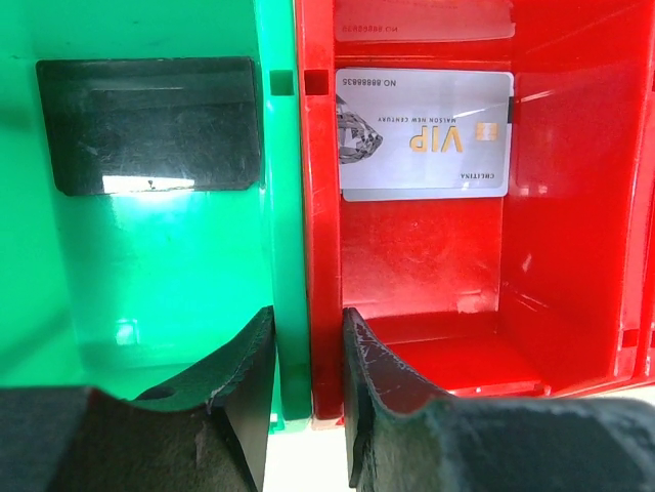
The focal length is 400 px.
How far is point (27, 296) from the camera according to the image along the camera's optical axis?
16.1 cm

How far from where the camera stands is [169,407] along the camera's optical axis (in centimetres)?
5.9

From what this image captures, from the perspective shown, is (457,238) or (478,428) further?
(457,238)

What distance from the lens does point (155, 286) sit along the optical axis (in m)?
0.188

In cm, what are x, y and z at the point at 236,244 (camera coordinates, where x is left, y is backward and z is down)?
(4.6, -19.1, -0.2)

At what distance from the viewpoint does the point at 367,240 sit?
193 mm

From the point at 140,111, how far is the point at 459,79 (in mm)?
141

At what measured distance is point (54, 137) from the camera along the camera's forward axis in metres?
0.169

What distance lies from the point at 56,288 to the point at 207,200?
77 millimetres

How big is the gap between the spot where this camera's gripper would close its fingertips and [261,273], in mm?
55

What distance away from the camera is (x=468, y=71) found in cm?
17.9

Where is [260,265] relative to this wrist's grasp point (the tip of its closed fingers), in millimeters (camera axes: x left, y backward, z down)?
(27, -46, -17)

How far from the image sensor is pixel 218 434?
7.2 cm

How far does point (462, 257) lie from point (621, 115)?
0.088m

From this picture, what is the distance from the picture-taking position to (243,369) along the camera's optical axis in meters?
0.090

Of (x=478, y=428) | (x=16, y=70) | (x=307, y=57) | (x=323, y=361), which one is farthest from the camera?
(x=16, y=70)

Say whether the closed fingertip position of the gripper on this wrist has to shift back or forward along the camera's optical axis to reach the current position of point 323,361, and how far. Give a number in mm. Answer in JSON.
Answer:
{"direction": "back", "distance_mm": 22}

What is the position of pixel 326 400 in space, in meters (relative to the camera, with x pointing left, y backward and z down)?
(0.002, -0.129, 0.049)

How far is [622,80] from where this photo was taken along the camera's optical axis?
0.451 ft

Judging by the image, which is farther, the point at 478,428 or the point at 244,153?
the point at 244,153

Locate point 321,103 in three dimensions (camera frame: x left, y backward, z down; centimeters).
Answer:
(0.3, -10.8, -4.0)

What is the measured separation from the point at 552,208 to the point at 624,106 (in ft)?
0.152

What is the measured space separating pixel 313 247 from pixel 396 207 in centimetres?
8.7

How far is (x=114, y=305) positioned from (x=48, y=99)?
9.4 cm

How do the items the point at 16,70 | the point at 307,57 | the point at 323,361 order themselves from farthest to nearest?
the point at 16,70, the point at 323,361, the point at 307,57

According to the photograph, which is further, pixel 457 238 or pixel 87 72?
pixel 457 238

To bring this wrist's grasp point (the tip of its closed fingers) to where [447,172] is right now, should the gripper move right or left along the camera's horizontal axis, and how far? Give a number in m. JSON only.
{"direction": "right", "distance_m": 0.063}
